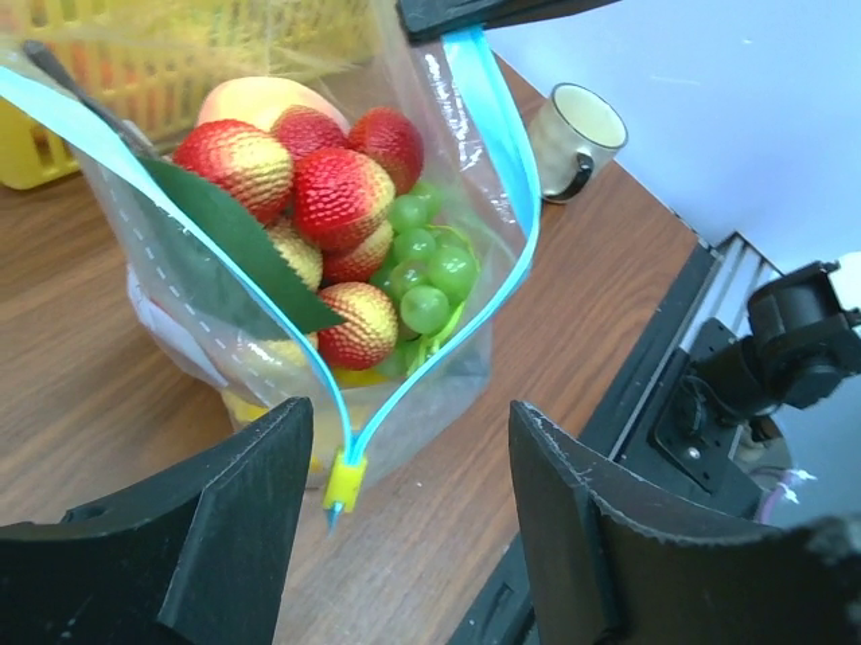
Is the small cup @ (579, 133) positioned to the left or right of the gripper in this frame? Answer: right
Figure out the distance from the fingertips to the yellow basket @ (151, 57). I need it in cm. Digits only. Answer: 30.1
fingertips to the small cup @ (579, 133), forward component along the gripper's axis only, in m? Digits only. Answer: 0.372
